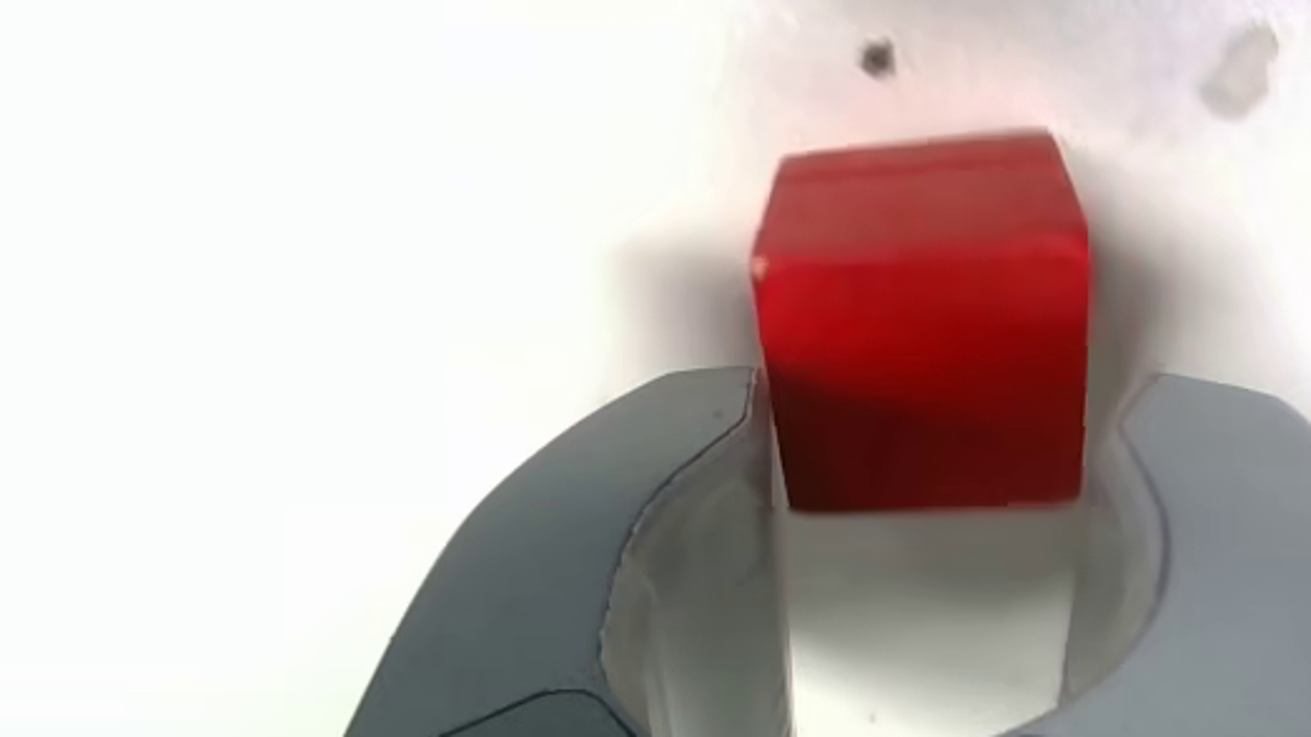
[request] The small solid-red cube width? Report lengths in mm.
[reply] 39 mm.
